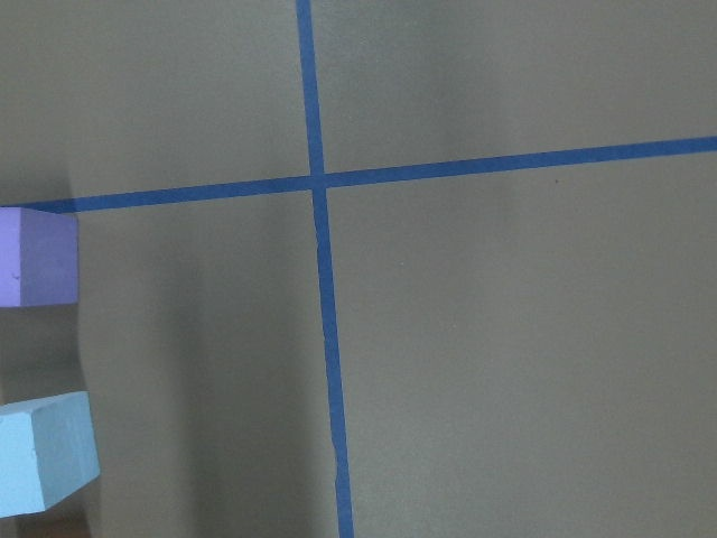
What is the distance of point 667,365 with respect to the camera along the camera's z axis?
352 millimetres

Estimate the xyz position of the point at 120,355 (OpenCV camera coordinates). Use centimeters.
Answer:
(-16.9, 6.3, 36.6)

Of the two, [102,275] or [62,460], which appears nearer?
[62,460]

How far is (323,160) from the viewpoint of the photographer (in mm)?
365

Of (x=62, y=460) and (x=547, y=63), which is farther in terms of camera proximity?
(x=547, y=63)

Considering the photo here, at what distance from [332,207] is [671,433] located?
10.98 inches

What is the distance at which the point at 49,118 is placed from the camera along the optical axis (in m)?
0.37

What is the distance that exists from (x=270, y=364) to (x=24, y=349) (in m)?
0.18

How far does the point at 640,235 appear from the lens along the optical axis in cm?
35.5

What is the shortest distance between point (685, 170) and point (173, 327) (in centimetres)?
37.3

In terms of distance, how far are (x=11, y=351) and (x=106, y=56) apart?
0.22 m

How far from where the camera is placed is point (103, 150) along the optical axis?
1.214ft

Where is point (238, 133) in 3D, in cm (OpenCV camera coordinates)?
(-8.6, -9.5, 36.7)

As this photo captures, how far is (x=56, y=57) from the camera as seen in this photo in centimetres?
37.3

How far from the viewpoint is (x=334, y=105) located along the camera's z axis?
0.36 m

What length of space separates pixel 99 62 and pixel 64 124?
0.05 meters

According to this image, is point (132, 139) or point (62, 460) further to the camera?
point (132, 139)

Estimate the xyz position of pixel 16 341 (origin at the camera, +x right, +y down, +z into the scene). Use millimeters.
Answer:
(-245, 53, 369)

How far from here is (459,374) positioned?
14.05 inches

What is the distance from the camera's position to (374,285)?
36.1cm

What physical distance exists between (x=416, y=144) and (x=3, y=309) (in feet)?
1.04
